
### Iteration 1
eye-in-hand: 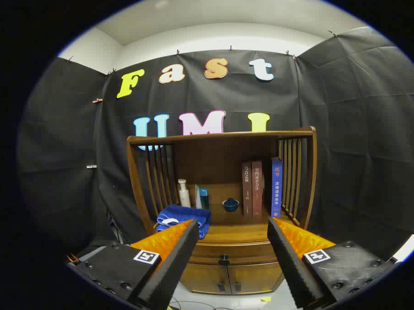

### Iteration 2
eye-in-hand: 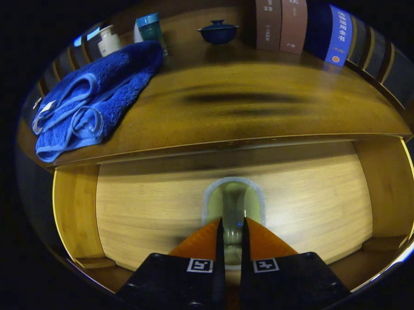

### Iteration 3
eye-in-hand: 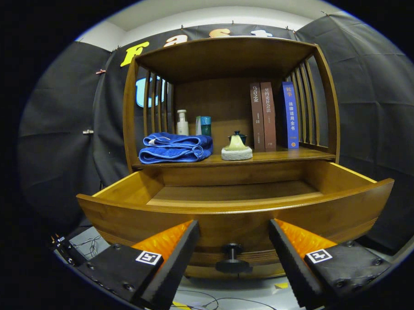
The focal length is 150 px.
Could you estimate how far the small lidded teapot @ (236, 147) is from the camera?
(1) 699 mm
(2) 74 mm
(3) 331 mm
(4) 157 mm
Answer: 3
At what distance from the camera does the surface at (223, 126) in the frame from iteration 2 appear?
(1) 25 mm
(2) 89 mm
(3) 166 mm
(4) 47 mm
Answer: 2
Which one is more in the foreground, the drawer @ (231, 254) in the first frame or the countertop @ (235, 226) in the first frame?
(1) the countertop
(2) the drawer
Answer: 2
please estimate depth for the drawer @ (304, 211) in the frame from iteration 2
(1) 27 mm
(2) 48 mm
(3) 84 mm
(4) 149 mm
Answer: 4
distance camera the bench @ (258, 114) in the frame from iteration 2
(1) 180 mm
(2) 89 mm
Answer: 2
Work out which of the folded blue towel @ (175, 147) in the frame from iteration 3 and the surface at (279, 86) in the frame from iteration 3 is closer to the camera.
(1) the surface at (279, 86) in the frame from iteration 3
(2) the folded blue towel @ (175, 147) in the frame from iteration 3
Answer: 2
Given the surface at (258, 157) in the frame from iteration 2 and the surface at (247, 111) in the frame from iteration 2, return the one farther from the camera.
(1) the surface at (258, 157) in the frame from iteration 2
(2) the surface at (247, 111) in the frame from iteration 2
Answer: 1
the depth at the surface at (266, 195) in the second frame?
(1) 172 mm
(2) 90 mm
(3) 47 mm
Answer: 1
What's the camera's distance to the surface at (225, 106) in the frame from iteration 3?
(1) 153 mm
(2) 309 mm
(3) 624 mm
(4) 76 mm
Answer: 3
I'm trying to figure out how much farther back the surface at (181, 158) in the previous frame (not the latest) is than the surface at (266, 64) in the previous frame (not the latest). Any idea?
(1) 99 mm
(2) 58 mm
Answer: 1
